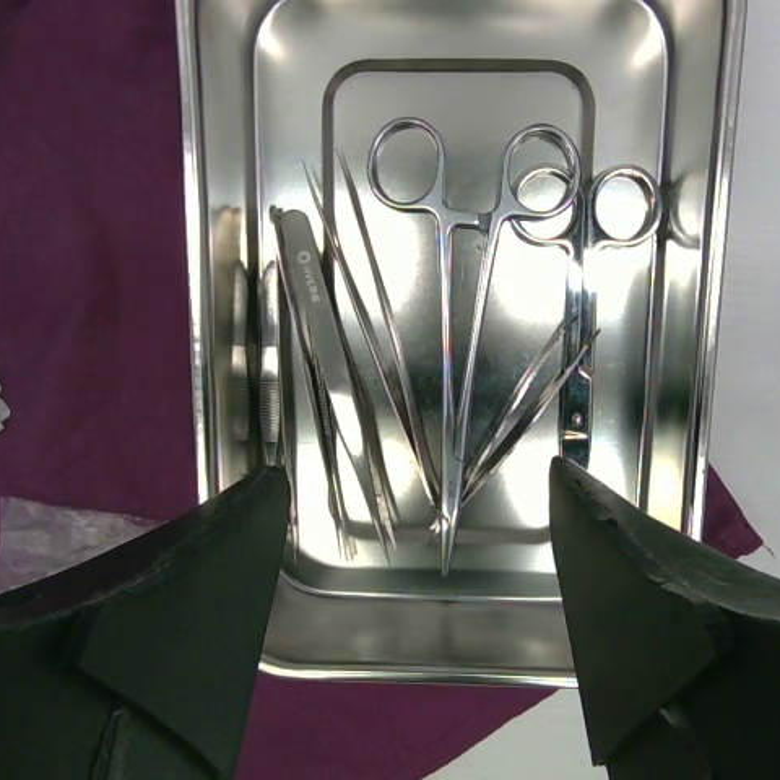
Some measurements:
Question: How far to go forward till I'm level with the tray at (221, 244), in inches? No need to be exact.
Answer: around 4 inches

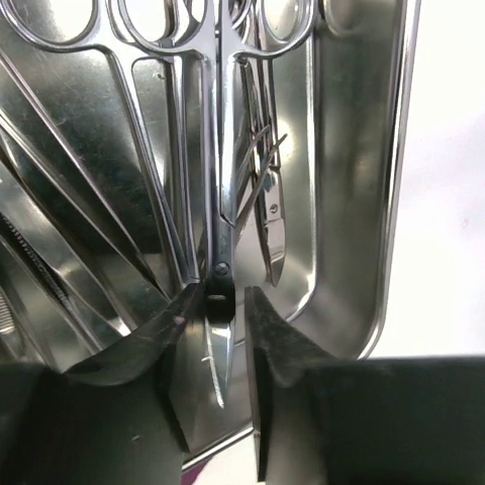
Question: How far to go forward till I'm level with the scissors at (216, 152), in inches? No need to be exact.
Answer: around 1 inch

